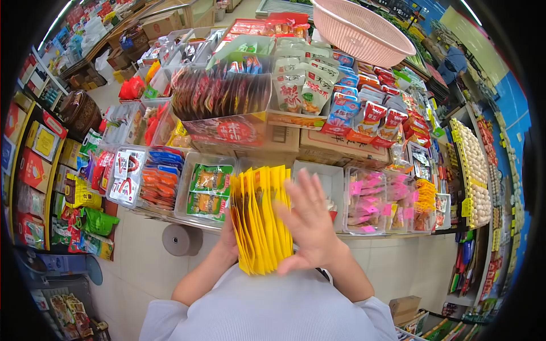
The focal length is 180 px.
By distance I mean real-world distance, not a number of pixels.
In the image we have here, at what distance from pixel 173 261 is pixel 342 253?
122.2 cm

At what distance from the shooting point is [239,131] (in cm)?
35.2

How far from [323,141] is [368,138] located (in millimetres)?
127

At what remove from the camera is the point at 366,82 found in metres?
0.359

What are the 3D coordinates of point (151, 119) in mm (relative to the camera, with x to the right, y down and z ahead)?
(-397, -177, 471)

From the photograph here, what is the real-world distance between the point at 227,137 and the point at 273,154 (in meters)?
0.136

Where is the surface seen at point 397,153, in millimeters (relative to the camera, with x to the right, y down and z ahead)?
(458, -66, 501)

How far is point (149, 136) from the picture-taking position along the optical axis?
460 mm

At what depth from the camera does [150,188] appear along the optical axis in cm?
42.3

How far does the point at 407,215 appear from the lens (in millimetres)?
467

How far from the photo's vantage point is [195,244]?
1.041 m

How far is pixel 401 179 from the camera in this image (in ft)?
1.597

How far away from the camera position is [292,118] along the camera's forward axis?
0.398 meters

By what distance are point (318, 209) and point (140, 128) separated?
2.379 ft

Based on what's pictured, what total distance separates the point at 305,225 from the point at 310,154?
298mm

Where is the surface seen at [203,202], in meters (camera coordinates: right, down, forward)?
(-0.200, 0.091, 0.500)

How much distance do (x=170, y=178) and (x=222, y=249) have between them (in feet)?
0.805

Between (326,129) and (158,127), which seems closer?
(326,129)

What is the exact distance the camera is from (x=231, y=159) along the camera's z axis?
0.495 meters
